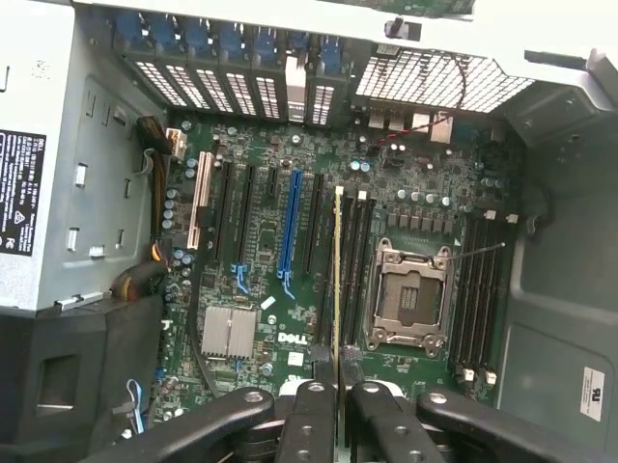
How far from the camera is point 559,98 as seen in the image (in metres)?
0.243

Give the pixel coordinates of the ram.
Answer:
[337,270]

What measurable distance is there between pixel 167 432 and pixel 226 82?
241 mm

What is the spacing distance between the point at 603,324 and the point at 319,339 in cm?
21.0

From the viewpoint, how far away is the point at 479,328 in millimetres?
346

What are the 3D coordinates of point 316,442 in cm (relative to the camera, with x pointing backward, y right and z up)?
(-7.9, 0.2, -4.3)

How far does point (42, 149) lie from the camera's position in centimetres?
19.8

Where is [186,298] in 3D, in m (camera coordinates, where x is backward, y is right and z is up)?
(-0.344, -0.110, -0.057)

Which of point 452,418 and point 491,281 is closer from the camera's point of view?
point 452,418

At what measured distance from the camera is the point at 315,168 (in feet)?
1.143

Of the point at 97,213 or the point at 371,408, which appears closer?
the point at 371,408

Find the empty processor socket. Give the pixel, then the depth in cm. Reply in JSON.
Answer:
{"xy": [410, 293], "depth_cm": 34.7}

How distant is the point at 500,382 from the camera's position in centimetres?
34.5

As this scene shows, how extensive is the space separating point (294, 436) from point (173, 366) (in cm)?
29.8

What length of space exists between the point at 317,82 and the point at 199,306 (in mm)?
218

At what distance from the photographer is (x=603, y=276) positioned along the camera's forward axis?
25.0 cm

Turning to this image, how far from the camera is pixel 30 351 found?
19.4 cm

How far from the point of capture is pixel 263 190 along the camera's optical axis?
34.7 centimetres
